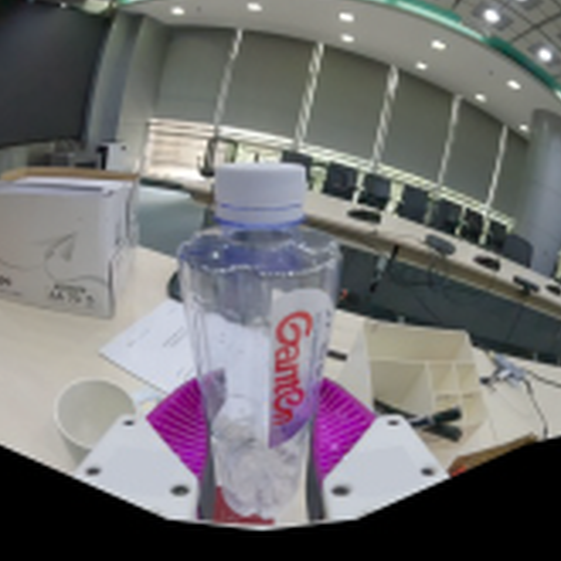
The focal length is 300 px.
Prompt: Say the depth of the white cardboard box located at 59,236. In feet, please.
Response: 1.2 feet

Prompt: Need to know the nearer one: the surface at 392,59 or the surface at 474,202.
Response: The surface at 392,59

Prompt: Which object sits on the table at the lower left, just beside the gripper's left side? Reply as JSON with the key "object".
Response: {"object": "white mug"}

Prompt: Compute the depth of the surface at 453,100 in camera coordinates. In feet, please.
Response: 13.1 feet

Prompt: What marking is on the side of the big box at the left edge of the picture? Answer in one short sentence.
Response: It has a line drawing of a paper plane with dark lettering below it.

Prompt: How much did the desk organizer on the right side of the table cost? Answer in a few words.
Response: Can't tell from the photo.

